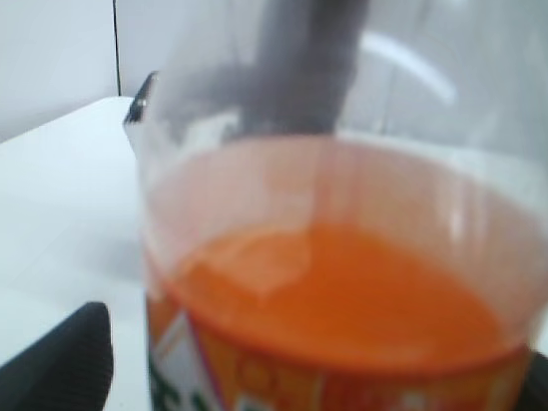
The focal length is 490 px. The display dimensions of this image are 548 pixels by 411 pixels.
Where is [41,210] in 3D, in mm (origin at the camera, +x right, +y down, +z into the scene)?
(-230, 5, 484)

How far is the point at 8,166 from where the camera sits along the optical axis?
0.567 metres

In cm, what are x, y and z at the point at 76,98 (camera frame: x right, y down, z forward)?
(-28.6, -15.5, 70.3)

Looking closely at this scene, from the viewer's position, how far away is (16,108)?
607 mm

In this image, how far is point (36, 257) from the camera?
414 millimetres

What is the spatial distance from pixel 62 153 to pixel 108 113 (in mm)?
133

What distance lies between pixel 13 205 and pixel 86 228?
0.294ft

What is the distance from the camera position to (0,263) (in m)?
0.400

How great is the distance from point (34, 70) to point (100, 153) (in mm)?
136

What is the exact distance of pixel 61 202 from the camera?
19.81 inches

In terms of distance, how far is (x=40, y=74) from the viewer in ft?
2.051

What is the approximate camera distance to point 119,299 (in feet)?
1.225

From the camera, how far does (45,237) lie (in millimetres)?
442

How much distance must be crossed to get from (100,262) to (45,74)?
34.9cm

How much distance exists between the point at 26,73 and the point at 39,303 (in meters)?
0.362

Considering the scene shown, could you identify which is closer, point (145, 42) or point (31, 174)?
point (31, 174)

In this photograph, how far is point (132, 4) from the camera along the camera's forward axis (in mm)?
752

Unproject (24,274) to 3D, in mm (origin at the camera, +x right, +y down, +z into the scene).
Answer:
(-198, 55, 391)

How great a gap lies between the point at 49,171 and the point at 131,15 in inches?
12.86
